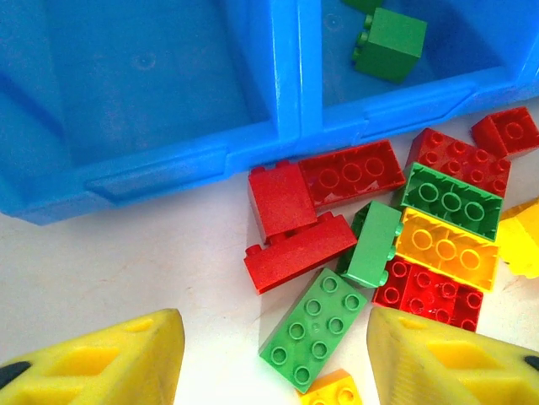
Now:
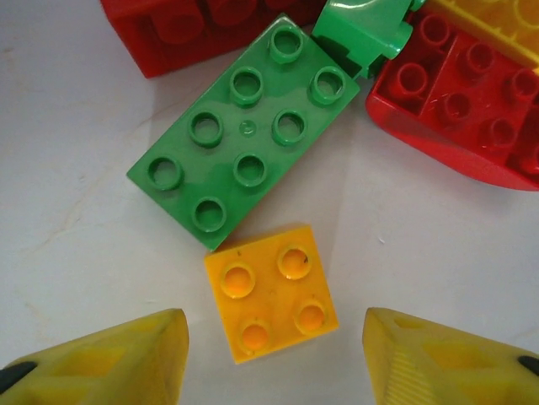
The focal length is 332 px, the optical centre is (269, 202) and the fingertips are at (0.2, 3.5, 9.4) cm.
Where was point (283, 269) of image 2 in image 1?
[340, 401]
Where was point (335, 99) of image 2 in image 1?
[356, 310]
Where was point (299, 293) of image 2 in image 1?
out of view
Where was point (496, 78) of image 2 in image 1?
[433, 289]
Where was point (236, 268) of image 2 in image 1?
[317, 403]
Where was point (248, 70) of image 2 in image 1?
[314, 300]
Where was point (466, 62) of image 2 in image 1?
[417, 283]
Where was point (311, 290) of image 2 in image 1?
out of view
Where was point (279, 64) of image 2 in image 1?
[327, 294]
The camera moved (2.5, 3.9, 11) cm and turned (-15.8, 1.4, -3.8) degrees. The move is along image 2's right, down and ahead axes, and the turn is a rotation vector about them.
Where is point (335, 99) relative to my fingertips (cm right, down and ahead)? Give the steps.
In image 1: (356, 310)
Lens distortion: small
Without the rotation = (356, 310) rotated by (15.8, -1.4, 3.8) degrees = (339, 219)
Parallax in y = 219 - 99 = 120 px
Pixels from centre = 219 - 202 = 17 px
Depth = (focal length * move down - pixels from centre * move ahead) / parallax = (332 * 3.9 - 17 * 11) / 120 = (1294.8 - 187) / 120 = 1107.8 / 120 = 9.2 cm
Right of the camera = (x - centre x) * depth / focal length = (335 - 269) * 9.2 / 332 = 1.8 cm
Down from the camera = (y - centre y) * depth / focal length = (99 - 202) * 9.2 / 332 = -2.9 cm
Offset = (right, down, depth) - fingertips = (1.8, -2.9, 9.2) - (0.2, 3.5, 9.4) = (1.6, -6.4, -0.2) cm
Between the fingers? no
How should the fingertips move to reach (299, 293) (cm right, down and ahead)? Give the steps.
In image 1: out of view, so can't triangulate
Depth ≈ 9.2 cm
Right of the camera = (x - centre x) * depth / focal length = (299 - 269) * 9.2 / 332 = 0.8 cm
Down from the camera = (y - centre y) * depth / focal length = (293 - 202) * 9.2 / 332 = 2.5 cm
Offset = (right, down, depth) - fingertips = (0.8, 2.5, 9.2) - (0.2, 3.5, 9.4) = (0.6, -1.0, -0.2) cm
Between the fingers? yes
